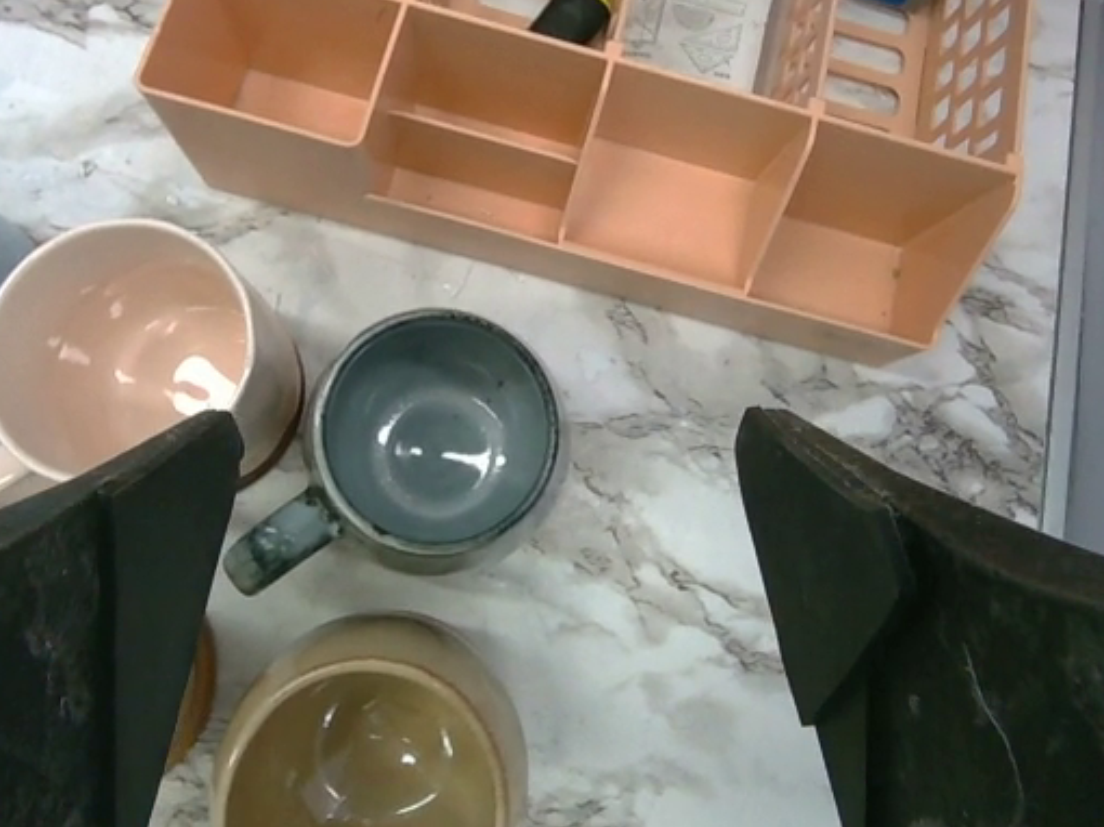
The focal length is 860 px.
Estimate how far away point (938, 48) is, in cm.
41.6
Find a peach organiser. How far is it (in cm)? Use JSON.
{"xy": [312, 76], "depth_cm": 39.0}
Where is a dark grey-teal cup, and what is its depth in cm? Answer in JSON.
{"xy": [438, 457], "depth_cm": 35.3}
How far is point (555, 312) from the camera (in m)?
0.38
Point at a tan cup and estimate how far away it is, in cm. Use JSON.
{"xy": [379, 728], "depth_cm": 32.7}
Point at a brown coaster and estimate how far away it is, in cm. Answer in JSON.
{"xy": [202, 704], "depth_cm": 32.9}
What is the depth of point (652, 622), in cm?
35.6
